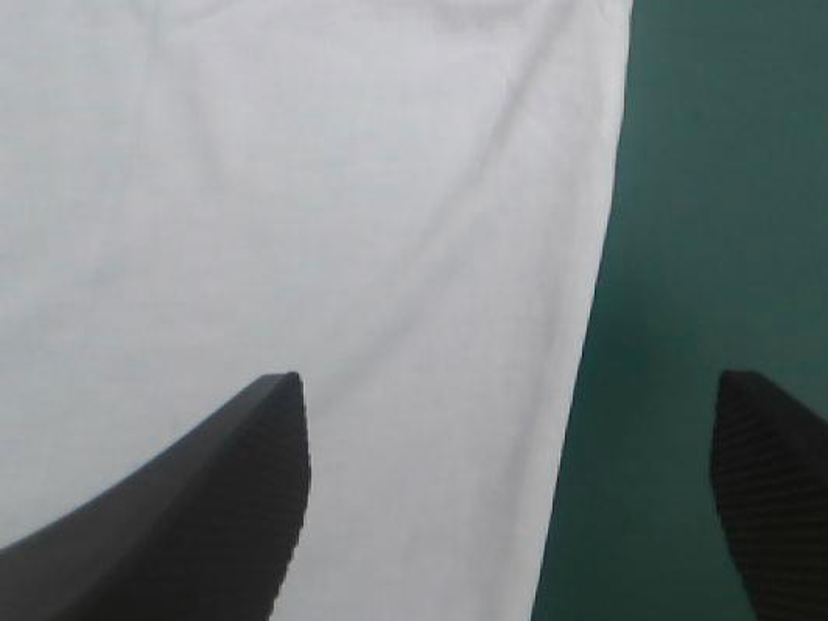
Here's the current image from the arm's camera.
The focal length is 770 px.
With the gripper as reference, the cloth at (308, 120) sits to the left.
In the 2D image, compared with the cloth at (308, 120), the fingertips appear lower.
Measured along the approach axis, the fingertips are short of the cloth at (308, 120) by 140 millimeters.
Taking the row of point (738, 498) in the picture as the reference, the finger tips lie above it.
